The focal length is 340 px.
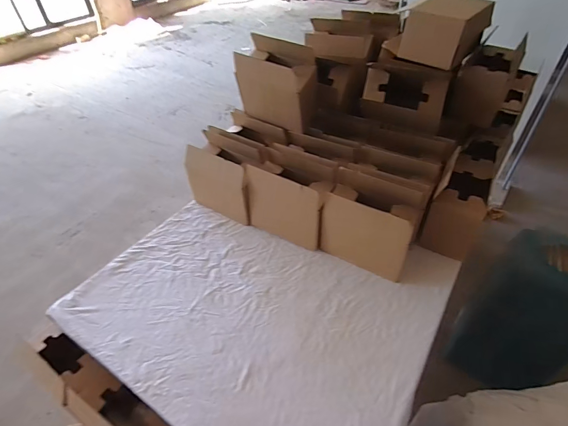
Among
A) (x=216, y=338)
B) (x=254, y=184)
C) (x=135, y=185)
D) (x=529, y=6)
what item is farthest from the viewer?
(x=135, y=185)

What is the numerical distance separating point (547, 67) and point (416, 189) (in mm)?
1638

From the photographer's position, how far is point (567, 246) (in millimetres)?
1201

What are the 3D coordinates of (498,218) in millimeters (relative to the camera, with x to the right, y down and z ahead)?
(1323, 35, 2119)

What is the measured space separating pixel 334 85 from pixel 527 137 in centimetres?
157.3

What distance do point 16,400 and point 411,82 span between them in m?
1.860

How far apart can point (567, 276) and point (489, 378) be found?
48.2 centimetres

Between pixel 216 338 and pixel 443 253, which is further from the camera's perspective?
pixel 443 253

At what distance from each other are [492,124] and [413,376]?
0.918m

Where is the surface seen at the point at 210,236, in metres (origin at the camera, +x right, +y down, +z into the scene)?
(-0.228, 0.073, 1.059)

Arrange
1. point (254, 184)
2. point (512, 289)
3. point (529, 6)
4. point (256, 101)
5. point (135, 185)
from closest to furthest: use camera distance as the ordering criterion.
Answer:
point (254, 184) → point (256, 101) → point (512, 289) → point (529, 6) → point (135, 185)

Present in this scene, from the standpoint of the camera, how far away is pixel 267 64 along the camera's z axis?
3.376 ft

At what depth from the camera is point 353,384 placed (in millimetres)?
720

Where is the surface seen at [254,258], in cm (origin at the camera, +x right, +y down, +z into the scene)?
(-8.6, 13.1, 99.1)

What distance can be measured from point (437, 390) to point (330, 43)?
1459mm

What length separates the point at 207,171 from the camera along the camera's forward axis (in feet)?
3.397

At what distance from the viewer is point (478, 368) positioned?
135.4 centimetres

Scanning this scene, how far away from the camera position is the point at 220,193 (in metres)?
1.035

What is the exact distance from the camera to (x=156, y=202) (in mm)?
2428

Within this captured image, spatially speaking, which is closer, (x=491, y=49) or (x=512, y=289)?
(x=491, y=49)

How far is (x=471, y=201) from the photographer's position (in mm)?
899

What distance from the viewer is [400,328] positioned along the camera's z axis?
0.820 metres

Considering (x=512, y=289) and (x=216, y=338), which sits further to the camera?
(x=512, y=289)
